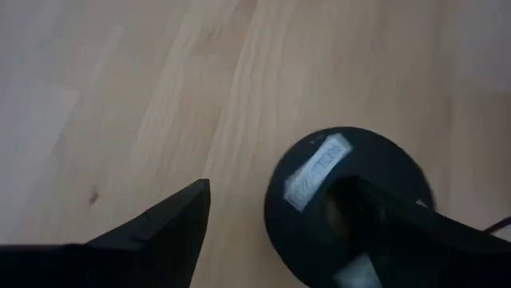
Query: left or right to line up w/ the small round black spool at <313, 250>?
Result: Right.
